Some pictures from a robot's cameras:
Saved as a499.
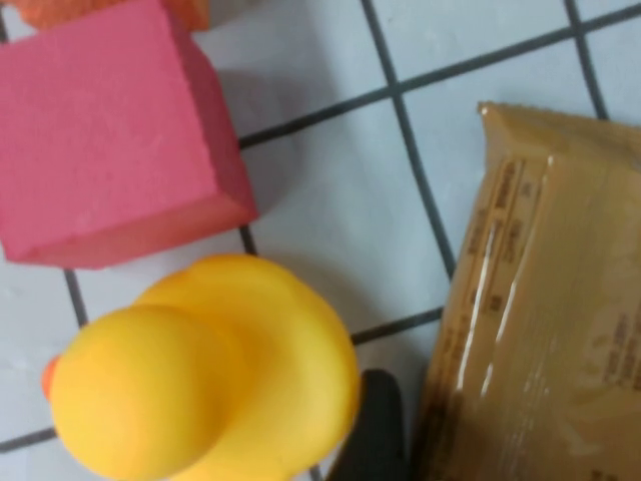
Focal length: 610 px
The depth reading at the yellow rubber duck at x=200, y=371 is 3.8in.
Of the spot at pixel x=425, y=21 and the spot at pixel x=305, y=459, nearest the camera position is the spot at pixel x=305, y=459.
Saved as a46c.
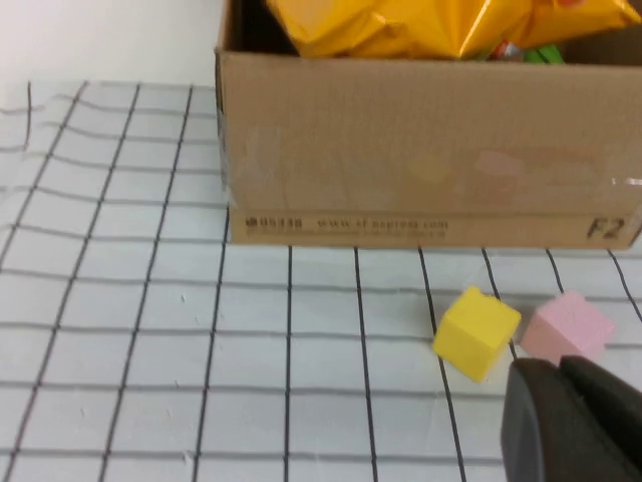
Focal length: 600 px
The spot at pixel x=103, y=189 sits 19.3in from the camera.
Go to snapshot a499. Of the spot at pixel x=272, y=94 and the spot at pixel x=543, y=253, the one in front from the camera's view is the spot at pixel x=543, y=253.
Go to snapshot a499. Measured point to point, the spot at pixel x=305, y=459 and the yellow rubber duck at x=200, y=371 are 1.1in apart.
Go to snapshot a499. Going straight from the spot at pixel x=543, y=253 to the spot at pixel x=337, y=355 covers 1.7in.
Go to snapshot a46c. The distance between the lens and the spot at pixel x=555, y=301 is 15.5in.
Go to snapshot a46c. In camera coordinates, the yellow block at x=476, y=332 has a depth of 14.4in.
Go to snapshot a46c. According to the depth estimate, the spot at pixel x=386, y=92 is 14.1in from the camera.
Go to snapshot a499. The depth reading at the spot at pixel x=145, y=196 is 3.8in.
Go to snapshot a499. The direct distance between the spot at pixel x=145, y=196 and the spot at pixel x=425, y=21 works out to 3.0in.
